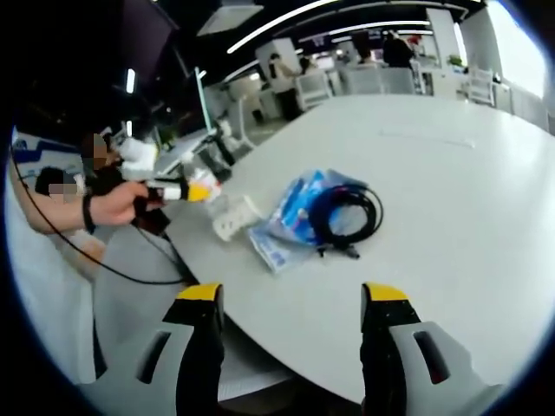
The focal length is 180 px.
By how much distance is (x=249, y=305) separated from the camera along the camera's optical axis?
22.6 centimetres

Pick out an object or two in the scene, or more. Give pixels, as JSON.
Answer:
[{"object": "coiled black cable", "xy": [347, 216]}]

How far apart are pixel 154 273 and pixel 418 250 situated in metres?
0.47

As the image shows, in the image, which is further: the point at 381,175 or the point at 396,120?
the point at 396,120

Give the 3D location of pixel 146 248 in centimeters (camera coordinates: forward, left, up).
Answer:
(31.6, 31.4, -10.1)

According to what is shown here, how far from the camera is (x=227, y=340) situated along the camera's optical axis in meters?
0.20

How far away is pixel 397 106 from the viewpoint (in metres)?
0.61

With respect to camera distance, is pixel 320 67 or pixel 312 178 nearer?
pixel 312 178

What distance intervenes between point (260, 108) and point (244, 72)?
113.9 cm

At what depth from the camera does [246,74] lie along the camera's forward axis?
373.8cm

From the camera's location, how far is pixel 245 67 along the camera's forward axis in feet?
11.90

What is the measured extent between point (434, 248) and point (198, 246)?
1.416ft

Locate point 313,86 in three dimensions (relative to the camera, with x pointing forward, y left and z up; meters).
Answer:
(2.387, -0.415, 1.789)

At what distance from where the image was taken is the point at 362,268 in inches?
8.42

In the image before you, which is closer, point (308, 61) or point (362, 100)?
point (362, 100)

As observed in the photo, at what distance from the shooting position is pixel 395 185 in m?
0.30

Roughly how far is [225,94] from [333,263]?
5.09 meters

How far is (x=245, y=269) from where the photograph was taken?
27.8 cm
